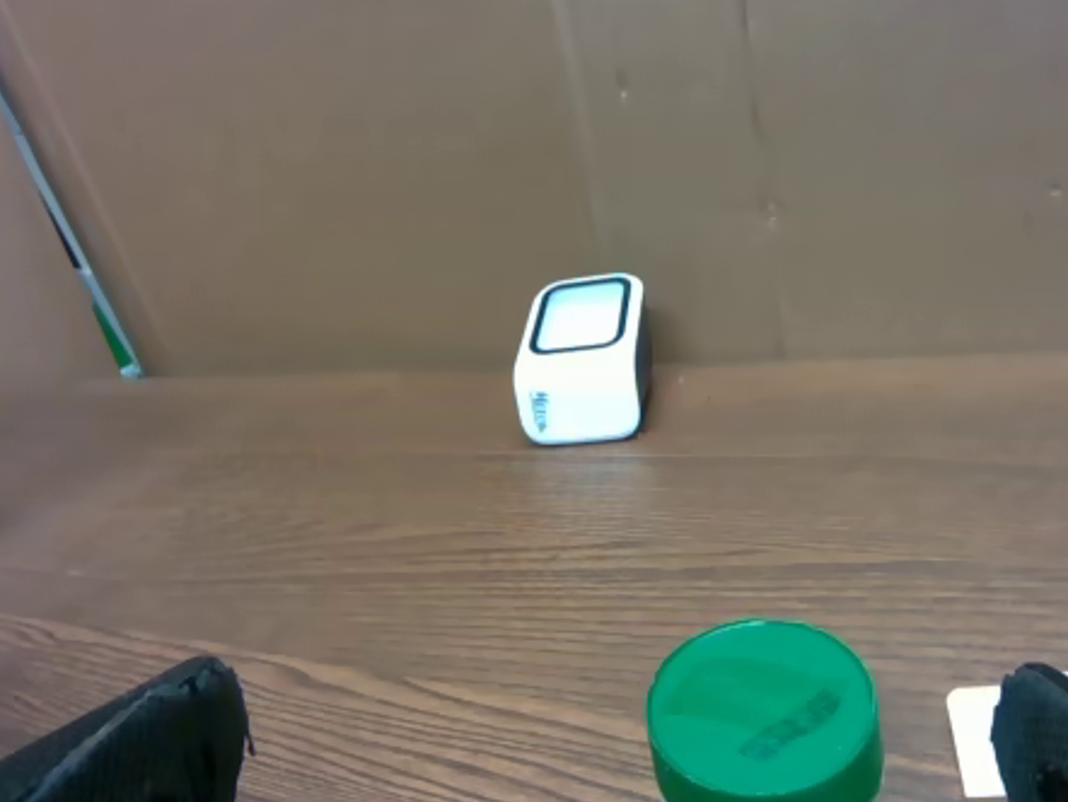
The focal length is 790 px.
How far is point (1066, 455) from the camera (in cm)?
44.1
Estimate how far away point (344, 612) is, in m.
0.438
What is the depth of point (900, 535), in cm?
40.7
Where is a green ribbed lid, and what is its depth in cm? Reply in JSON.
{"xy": [764, 716], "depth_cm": 21.7}
